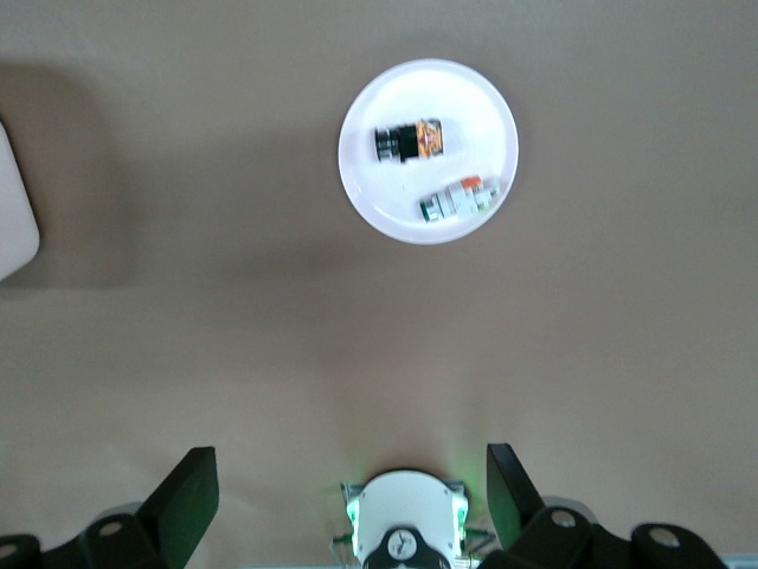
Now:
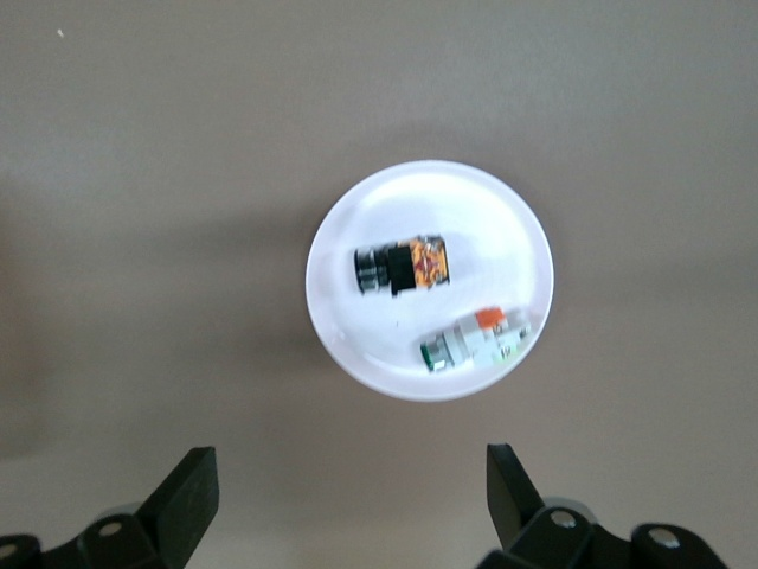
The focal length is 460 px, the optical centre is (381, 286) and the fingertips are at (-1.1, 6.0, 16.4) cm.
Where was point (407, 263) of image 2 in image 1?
[413, 138]
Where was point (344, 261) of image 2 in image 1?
[366, 136]
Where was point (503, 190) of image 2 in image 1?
[486, 85]
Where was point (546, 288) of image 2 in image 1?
[512, 161]
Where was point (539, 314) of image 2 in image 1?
[506, 181]
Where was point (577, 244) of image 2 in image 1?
[537, 130]
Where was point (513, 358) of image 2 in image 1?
[486, 212]
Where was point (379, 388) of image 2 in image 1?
[390, 234]
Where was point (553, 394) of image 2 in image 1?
[514, 242]
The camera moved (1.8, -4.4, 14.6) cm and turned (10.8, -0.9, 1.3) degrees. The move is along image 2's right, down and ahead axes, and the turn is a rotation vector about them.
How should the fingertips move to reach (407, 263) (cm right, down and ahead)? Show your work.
Match in image 1: (413, 138)
Lens distortion: small
Without the rotation = (413, 138) rotated by (-10.8, 0.9, -1.3) degrees = (417, 228)
Shift in y = 228 - 263 = -35 px
Pixels from centre = 228 - 286 = -58 px
Depth = (focal length * move down - pixels from centre * move ahead) / shift = (460 * (-4.4) - (-58) * 14.6) / (-35) = (-2024 - (-846.8)) / (-35) = -1177.2 / (-35) = 33.6 cm
Right of the camera = (x - centre x) * depth / focal length = (407 - 381) * 33.6 / 460 = 1.9 cm
Down from the camera = (y - centre y) * depth / focal length = (263 - 286) * 33.6 / 460 = -1.7 cm
From the fingertips = (right, down, depth) - fingertips = (1.9, -1.7, 33.6) - (-1.1, 6.0, 16.4) = (3.0, -7.7, 17.2) cm
If I closed now, would that point be between the fingertips? no
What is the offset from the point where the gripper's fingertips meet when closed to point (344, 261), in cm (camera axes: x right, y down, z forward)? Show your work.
Match in image 1: (366, 136)
Lens distortion: small
Without the rotation = (366, 136) rotated by (-10.8, 0.9, -1.3) degrees = (371, 228)
Shift in y = 228 - 261 = -33 px
Pixels from centre = 228 - 286 = -58 px
Depth = (focal length * move down - pixels from centre * move ahead) / shift = (460 * (-4.4) - (-58) * 14.6) / (-33) = (-2024 - (-846.8)) / (-33) = -1177.2 / (-33) = 35.7 cm
Right of the camera = (x - centre x) * depth / focal length = (344 - 381) * 35.7 / 460 = -2.9 cm
Down from the camera = (y - centre y) * depth / focal length = (261 - 286) * 35.7 / 460 = -1.9 cm
From the fingertips = (right, down, depth) - fingertips = (-2.9, -1.9, 35.7) - (-1.1, 6.0, 16.4) = (-1.8, -7.9, 19.3) cm
If I closed now, would that point be between the fingertips? no
